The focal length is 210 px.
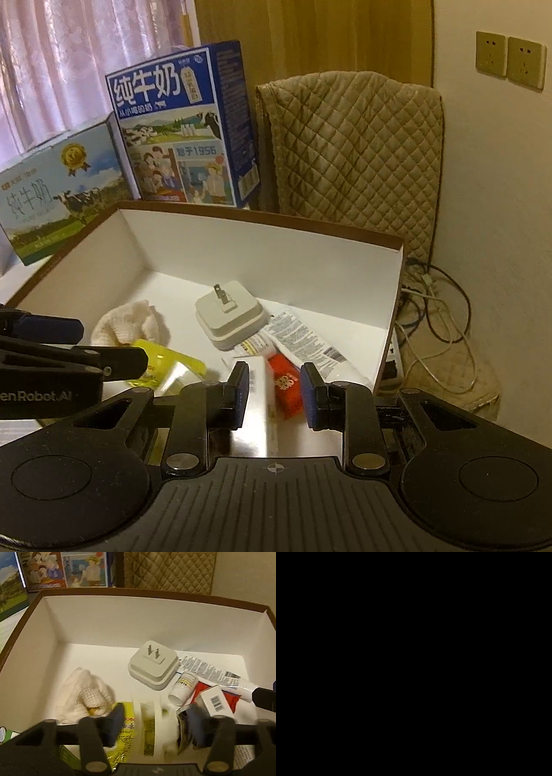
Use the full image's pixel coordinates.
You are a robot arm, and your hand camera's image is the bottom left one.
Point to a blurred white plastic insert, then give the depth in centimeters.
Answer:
(155, 711), 27.5 centimeters

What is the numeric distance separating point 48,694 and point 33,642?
84 mm

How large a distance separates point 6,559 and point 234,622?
0.439 m

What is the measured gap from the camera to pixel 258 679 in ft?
0.944

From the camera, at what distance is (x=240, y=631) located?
29.9 centimetres

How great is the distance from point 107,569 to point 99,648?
0.628ft

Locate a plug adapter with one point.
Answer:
(153, 668)

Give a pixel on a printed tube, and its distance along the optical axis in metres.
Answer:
[208,672], 0.315 metres

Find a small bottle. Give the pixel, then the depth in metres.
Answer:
(183, 686), 0.283 metres

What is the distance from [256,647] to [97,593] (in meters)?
0.258

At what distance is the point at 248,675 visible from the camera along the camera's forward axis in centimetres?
31.9

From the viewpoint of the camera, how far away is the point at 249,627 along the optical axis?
288 millimetres

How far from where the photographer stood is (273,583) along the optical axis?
54.9 cm

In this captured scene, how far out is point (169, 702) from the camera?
0.296 m

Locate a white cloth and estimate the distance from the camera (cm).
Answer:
(82, 694), 24.0 cm

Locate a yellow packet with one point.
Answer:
(127,730)

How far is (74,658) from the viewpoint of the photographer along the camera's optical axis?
34.1cm

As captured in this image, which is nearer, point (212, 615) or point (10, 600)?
point (212, 615)

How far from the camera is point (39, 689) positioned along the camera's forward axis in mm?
290

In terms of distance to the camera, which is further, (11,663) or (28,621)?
(28,621)

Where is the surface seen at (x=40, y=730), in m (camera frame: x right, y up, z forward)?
(-0.046, -0.031, 0.085)

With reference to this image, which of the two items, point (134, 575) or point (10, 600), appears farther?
point (134, 575)

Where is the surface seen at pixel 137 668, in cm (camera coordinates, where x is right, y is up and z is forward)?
(-0.1, -0.6, 29.8)
